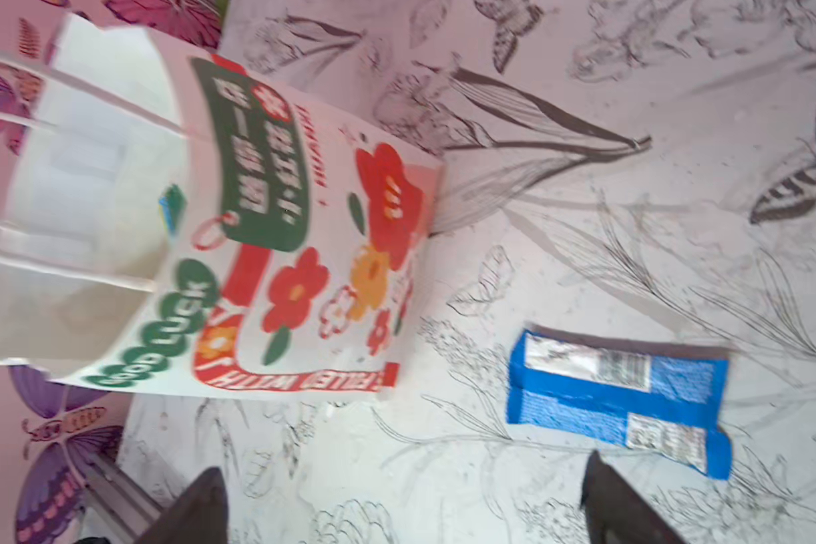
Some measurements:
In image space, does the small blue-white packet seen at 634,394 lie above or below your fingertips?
above

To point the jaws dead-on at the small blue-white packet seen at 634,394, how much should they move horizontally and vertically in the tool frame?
right 149 mm, down 124 mm

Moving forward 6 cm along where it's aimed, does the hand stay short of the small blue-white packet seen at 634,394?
yes

